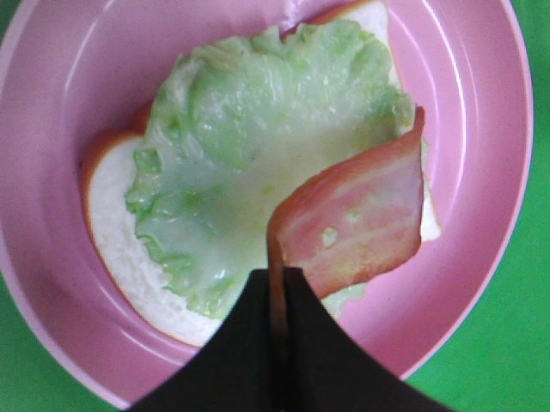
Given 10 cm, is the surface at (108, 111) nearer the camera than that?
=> no
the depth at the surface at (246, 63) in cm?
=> 14.3 cm
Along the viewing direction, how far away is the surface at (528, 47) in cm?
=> 21.7 cm
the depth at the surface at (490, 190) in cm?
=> 20.0 cm
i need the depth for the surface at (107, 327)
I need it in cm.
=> 15.5 cm
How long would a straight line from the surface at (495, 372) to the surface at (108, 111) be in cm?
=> 27.4 cm
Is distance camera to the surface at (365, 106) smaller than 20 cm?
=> yes
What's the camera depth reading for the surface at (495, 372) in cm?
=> 27.1 cm
